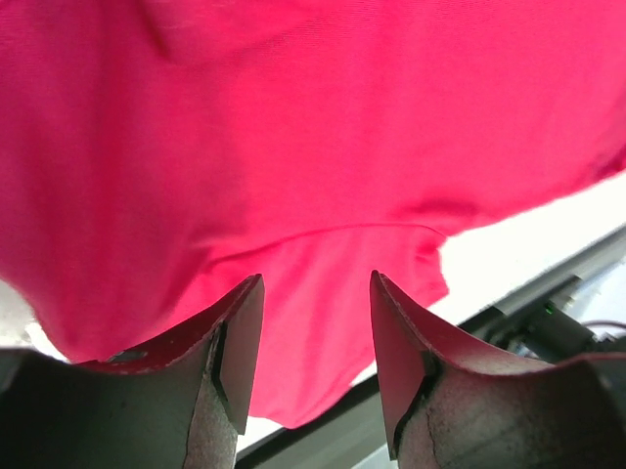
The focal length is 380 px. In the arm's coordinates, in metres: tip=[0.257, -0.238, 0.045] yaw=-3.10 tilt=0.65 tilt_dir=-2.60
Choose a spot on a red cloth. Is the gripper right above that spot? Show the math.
Red cloth: pixel (194, 146)
Going straight down, the gripper lands at: (273, 243)
Error right in the image ≈ -0.028 m
Error up in the image ≈ 0.052 m
Image right, in the arm's axes = (cos(yaw), sin(yaw)) = (cos(-3.10), sin(-3.10)) = (-0.999, -0.042)
Image up, in the arm's axes = (-sin(yaw), cos(yaw)) = (0.042, -0.999)
Move = error right × image right + error up × image up = -0.028 × (-0.999, -0.042) + 0.052 × (0.042, -0.999) = (0.030, -0.051) m
New position = tip + move = (0.257, -0.238) + (0.030, -0.051) = (0.287, -0.289) m
Distance to move = √(0.030² + (-0.051)²) = 0.059 m
Lined up (within 0.02 m)? 0.059 ≥ 0.02, so no
